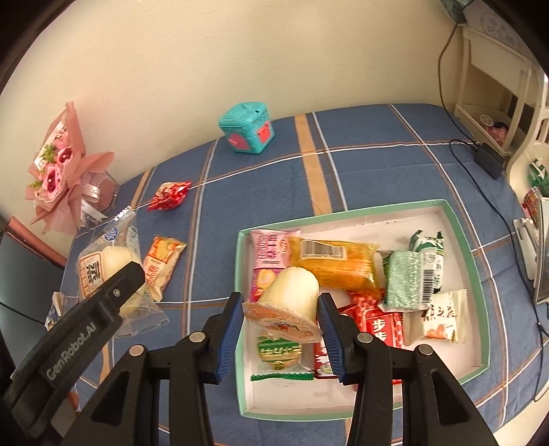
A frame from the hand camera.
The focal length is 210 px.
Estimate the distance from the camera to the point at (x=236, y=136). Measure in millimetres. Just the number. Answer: 351
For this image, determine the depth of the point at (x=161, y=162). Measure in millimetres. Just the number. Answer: 488
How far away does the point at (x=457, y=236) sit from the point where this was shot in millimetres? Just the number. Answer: 200
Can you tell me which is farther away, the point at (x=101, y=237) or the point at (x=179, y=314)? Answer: point at (x=179, y=314)
